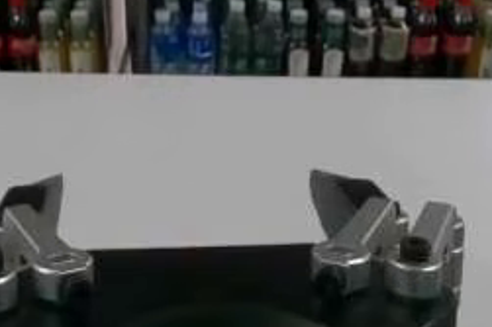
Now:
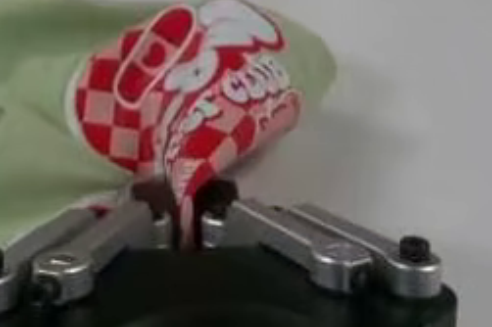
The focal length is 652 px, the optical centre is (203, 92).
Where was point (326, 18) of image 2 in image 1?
out of view
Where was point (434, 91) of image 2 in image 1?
[2, 169]
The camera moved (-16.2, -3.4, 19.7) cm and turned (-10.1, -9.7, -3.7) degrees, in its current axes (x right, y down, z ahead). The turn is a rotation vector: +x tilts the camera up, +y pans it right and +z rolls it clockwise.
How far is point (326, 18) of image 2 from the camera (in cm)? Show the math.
In image 1: out of view, so can't triangulate
Depth by eye ≈ 33.3 cm
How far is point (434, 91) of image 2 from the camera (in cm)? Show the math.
In image 1: (2, 169)
Lens distortion: small
With the camera's turn undone = (2, 169) rotated by (10.1, 9.7, 3.7) degrees = (118, 44)
Disparity in x = 118 - 434 = -316 px
Pixels from centre = 118 - 203 = -85 px
Depth = (focal length * move right - pixels from centre * move ahead) / disparity = (652 * (-16.2) - (-85) * 19.7) / (-316) = (-10562.4 - (-1674.5)) / (-316) = -8887.9 / (-316) = 28.1 cm
